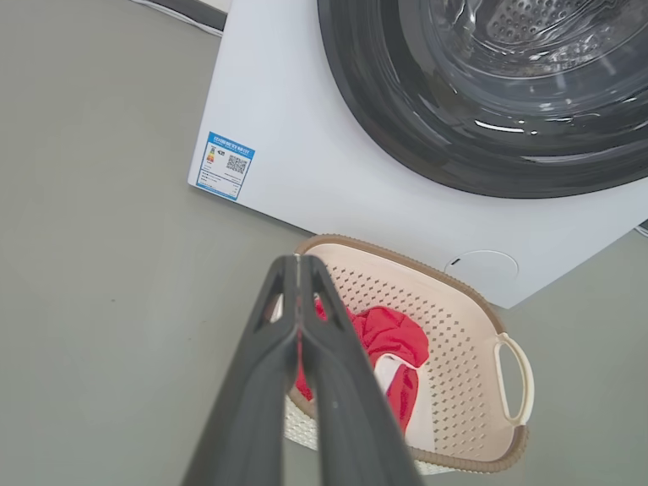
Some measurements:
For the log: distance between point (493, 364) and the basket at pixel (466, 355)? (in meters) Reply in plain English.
The distance from point (493, 364) to the basket at pixel (466, 355) is 0.047 m.
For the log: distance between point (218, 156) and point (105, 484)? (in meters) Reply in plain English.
The distance from point (218, 156) to point (105, 484) is 0.464 m.
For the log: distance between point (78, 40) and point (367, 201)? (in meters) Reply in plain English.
The distance from point (78, 40) to point (367, 201) is 0.710 m.
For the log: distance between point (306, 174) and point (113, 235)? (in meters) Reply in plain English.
The distance from point (306, 174) to point (113, 235) is 0.305 m.
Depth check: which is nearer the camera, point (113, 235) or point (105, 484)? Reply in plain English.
Of point (113, 235) and point (105, 484), the camera is closer to point (105, 484).
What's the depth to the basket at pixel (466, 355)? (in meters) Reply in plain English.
The basket at pixel (466, 355) sits 0.599 m from the camera.
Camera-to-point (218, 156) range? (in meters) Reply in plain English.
The photo places point (218, 156) at a depth of 0.661 m.
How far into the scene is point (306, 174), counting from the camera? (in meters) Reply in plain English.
Point (306, 174) lies at roughly 0.655 m from the camera.
